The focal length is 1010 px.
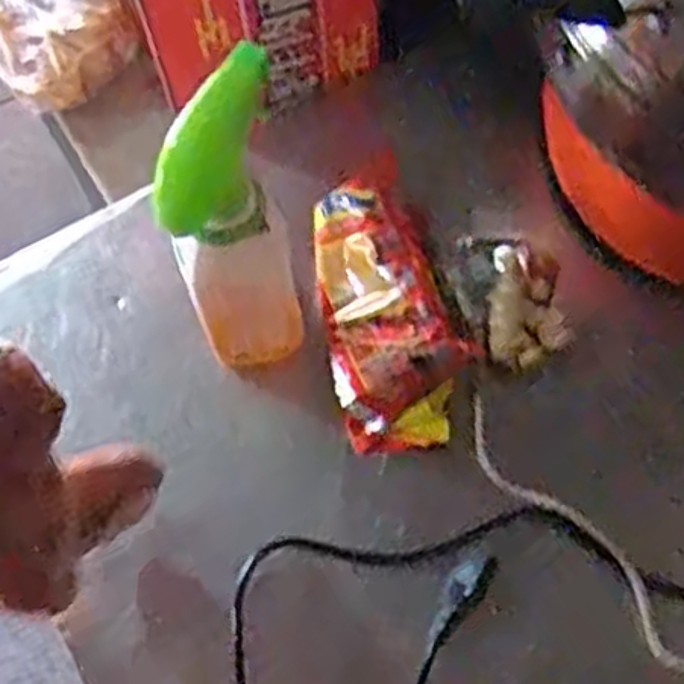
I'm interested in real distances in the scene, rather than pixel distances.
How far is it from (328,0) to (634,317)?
1.017 feet

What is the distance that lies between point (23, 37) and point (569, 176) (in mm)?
549

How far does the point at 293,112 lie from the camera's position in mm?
780

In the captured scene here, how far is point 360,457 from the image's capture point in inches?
25.76

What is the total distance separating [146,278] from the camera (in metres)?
0.707

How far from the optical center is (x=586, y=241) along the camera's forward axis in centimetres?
73.8

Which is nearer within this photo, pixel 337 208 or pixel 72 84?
pixel 337 208

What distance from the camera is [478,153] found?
0.756m

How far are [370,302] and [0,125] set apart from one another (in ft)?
3.865

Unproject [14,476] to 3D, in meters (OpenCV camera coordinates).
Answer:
(-0.147, 0.061, 0.452)

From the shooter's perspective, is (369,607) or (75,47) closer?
(369,607)

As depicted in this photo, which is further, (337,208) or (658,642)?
(337,208)

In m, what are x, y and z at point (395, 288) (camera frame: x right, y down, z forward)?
(0.035, -0.034, 0.660)

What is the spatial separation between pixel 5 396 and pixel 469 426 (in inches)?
12.61

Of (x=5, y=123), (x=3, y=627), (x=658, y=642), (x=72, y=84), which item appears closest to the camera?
(x=658, y=642)

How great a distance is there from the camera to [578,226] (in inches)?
29.12

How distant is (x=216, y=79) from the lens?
507mm

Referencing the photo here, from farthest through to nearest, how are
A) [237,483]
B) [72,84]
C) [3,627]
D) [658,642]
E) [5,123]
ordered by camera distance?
[5,123], [3,627], [72,84], [237,483], [658,642]

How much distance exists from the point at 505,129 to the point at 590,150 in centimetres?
8.2

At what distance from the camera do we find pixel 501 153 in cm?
75.3

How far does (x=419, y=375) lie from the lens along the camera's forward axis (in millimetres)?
644

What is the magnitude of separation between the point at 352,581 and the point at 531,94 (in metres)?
0.371

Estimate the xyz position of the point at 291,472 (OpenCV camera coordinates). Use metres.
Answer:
(-0.033, 0.086, 0.661)
